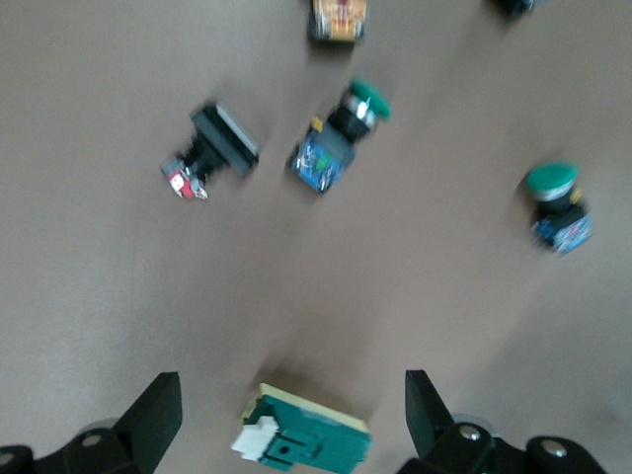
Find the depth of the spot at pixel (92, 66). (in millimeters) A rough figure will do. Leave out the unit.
245
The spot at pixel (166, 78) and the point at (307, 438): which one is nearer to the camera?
spot at pixel (166, 78)
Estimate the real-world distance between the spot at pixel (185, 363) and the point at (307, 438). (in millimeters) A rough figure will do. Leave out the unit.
121
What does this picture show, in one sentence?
Several small electrical-looking parts, two with round green caps, lie scattered on a plain greyish surface along with a teal block, seen from above.
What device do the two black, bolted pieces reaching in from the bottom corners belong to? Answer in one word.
Gripper
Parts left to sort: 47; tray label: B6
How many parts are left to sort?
47 parts
